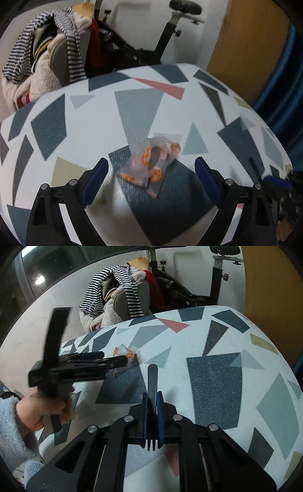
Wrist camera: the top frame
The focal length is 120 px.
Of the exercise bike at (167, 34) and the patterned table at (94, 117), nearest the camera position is the patterned table.
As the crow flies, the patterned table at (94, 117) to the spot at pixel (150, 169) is 128 mm.
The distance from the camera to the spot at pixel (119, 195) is 115 mm.
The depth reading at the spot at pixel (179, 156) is 155 mm.
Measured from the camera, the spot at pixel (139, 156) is 121 mm away.
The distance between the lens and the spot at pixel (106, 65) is 697 mm.
